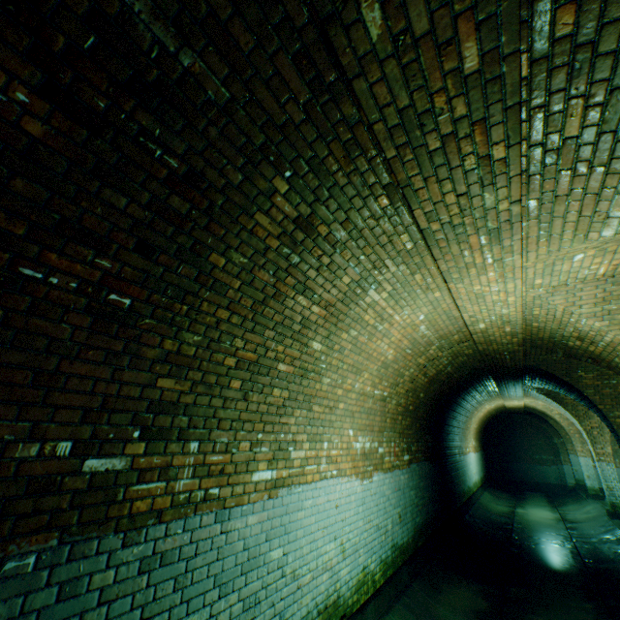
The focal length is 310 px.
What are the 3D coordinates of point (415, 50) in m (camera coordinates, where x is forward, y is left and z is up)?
(1.59, -0.54, 1.33)

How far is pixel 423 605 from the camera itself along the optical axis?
5172mm

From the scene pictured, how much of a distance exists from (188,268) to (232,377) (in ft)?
3.70

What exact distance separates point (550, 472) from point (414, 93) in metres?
25.9

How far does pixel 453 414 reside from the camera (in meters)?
11.5

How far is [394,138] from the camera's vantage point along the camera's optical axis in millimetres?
2055

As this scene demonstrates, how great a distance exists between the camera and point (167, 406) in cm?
238

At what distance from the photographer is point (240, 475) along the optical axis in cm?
293

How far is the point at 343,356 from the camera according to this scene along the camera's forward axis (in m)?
4.32

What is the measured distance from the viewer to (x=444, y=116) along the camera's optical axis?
191 cm

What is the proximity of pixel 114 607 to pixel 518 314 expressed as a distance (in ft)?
18.4

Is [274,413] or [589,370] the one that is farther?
[589,370]

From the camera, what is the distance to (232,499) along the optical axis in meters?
2.82

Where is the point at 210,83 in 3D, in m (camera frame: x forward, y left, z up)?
(1.68, 0.54, 1.23)

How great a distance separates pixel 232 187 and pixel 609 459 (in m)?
16.3

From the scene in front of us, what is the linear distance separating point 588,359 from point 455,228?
17.4ft

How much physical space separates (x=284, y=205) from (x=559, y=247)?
289 centimetres

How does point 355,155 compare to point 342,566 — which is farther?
point 342,566

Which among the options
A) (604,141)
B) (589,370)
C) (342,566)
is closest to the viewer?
(604,141)

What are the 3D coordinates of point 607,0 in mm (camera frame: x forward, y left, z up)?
(1412, -1357, 1410)

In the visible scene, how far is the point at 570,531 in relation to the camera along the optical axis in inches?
419

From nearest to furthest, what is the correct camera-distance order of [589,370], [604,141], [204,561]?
[604,141], [204,561], [589,370]
